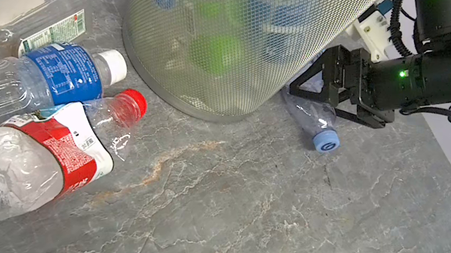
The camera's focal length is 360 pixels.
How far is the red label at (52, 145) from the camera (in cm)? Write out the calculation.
Physical span ≈ 5.5 cm
Endpoints: (35, 121), (81, 185)
Span in pixels = √((81 − 35)² + (185 − 121)²) = 79 px
Depth = focal length × physical span / span in pixels = 360 × 5.5 / 79 = 25.1 cm
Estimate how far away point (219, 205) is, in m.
0.388
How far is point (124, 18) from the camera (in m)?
0.434
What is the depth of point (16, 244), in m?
0.282
